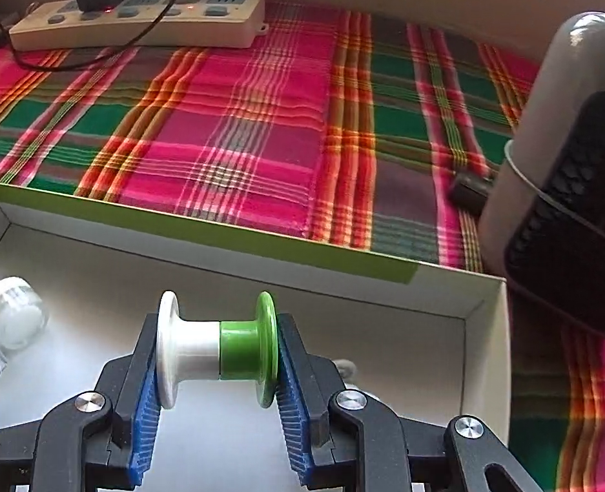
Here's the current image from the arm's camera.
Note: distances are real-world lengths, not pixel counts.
| straight-line distance the point at (93, 53) to the point at (51, 438) | 33.0 cm |
| the point at (350, 15) depth value | 34.2 cm |
| depth of the point at (51, 438) | 5.9 cm |
| the point at (93, 53) depth from viewpoint | 28.2 cm |
| distance the point at (350, 15) to the point at (56, 391) | 38.4 cm |
